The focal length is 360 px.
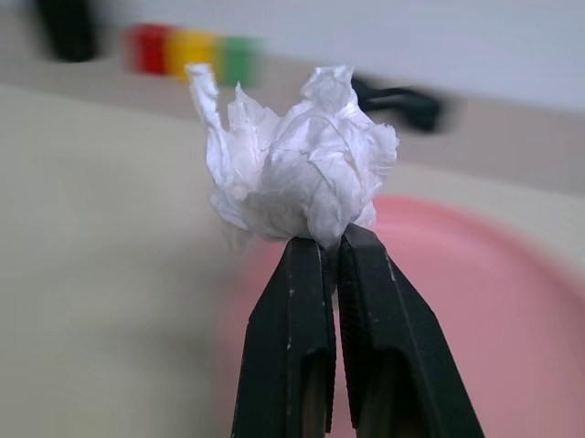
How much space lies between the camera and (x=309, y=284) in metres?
0.069

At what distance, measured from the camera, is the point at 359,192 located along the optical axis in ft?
0.288

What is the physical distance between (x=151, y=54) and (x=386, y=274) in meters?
0.390

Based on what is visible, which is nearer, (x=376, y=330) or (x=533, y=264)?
(x=376, y=330)

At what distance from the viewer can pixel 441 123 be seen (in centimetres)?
37.2

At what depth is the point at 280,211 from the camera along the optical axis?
8.9 cm

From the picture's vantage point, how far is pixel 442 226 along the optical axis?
22.6cm

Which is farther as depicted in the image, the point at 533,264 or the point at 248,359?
the point at 533,264

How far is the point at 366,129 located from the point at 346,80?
1.8 centimetres

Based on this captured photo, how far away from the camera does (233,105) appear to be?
11.4 cm

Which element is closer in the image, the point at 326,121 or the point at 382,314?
the point at 382,314

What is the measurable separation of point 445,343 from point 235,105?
0.292ft

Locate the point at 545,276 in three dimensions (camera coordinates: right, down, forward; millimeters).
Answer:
(147, 33, 206)

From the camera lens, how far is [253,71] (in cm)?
38.9

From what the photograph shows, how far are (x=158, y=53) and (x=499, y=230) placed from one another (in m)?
0.354

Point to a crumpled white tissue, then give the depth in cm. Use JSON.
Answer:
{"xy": [292, 174], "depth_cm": 8.4}

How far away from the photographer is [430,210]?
227mm

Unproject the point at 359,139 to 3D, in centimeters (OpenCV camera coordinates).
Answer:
(1.8, -2.1, 9.4)
